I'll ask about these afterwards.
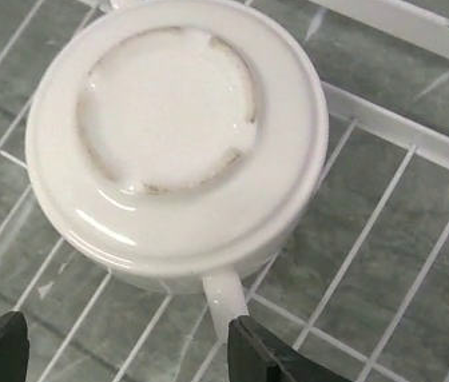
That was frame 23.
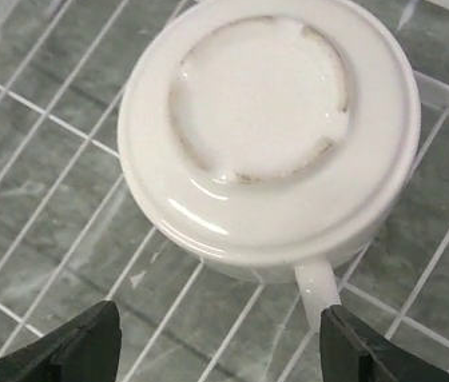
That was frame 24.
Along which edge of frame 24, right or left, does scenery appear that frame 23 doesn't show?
left
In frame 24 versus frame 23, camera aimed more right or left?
left
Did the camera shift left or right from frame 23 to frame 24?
left
